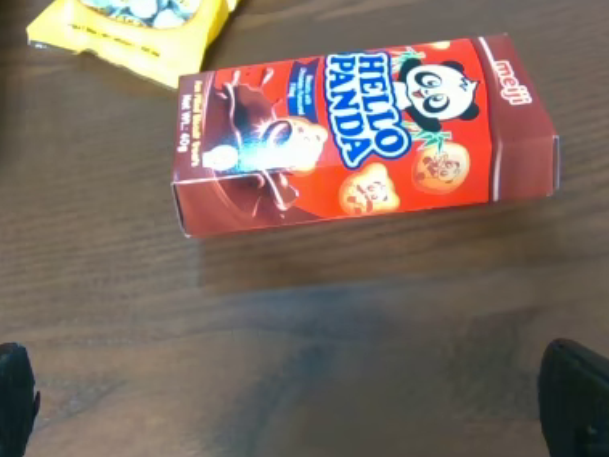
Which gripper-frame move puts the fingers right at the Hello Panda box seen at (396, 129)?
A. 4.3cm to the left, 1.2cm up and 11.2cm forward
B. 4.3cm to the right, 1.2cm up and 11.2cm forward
B.

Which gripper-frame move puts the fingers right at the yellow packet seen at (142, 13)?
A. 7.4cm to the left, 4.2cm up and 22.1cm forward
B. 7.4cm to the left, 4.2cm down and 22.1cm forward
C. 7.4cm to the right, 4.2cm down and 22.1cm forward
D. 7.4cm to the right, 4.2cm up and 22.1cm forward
A.

